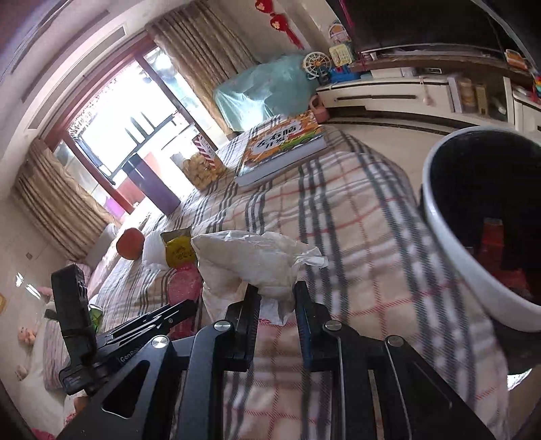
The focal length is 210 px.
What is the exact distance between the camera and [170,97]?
1.905 m

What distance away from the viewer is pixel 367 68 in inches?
37.69

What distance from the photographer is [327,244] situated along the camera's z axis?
0.564ft

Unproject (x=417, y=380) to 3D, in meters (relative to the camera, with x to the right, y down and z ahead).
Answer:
(0.048, 0.050, 0.044)

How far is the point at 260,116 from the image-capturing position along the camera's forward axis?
1617mm

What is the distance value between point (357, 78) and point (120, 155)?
382.9 centimetres

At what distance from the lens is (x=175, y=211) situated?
20.31 inches

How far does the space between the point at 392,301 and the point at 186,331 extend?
0.202 metres

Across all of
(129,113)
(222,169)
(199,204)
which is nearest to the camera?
(199,204)

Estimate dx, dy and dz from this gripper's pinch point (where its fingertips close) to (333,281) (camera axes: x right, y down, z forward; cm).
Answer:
(4.4, 0.1, 2.3)

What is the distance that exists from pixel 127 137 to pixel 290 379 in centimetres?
419.2

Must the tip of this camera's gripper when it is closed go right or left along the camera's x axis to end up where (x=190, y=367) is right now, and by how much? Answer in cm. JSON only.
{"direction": "left", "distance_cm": 2.8}

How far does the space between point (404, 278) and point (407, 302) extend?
0.016 m

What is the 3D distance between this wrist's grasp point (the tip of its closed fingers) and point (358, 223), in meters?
0.088

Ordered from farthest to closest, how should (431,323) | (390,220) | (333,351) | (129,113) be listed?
(129,113)
(390,220)
(431,323)
(333,351)

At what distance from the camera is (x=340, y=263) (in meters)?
0.156

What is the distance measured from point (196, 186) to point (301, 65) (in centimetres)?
167.5

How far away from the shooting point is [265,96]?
58.19 inches

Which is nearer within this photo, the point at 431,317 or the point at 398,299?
the point at 431,317

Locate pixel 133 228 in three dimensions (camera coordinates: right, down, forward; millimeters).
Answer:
(-388, -12, 477)

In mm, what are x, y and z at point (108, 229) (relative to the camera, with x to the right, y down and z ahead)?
(-1906, -37, 1826)

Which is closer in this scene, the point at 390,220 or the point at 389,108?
the point at 390,220

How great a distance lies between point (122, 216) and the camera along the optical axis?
7.251 feet

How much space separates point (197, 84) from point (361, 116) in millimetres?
1832

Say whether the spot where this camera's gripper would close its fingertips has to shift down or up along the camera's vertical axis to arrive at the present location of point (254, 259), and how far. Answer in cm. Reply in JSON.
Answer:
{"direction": "up", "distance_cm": 2.3}

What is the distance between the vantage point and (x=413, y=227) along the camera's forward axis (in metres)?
0.121
